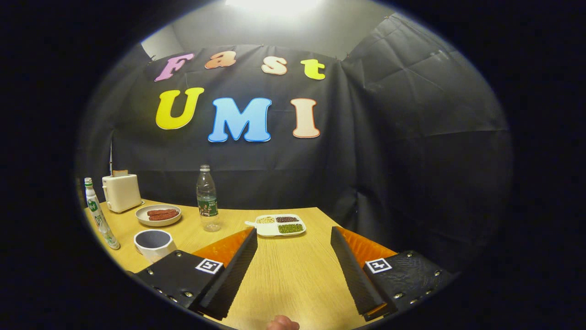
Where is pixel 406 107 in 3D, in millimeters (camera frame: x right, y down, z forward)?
(521, -348, 515)

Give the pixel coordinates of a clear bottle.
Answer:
(208, 198)

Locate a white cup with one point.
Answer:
(153, 243)

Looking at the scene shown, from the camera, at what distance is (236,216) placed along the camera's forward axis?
537 millimetres

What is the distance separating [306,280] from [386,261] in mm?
225

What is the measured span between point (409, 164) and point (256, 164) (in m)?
0.771

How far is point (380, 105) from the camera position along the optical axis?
663 mm

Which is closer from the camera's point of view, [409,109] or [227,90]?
[409,109]

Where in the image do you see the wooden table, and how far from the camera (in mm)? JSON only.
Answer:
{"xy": [293, 275], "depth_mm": 225}

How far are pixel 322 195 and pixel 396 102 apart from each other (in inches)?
29.09

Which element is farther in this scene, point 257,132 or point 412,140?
point 257,132

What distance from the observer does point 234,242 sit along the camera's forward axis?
109mm

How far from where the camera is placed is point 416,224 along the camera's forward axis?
0.492 m

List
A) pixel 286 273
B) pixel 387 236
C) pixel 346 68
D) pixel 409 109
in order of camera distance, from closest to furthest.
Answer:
pixel 286 273, pixel 409 109, pixel 387 236, pixel 346 68

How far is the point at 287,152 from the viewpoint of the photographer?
0.818 metres

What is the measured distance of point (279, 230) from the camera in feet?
1.302

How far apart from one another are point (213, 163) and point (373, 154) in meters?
0.870

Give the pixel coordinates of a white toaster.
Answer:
[121, 192]

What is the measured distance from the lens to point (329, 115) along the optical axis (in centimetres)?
86.9

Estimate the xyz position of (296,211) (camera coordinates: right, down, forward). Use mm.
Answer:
(-4, 192, 594)

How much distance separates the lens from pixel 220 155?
0.719 meters
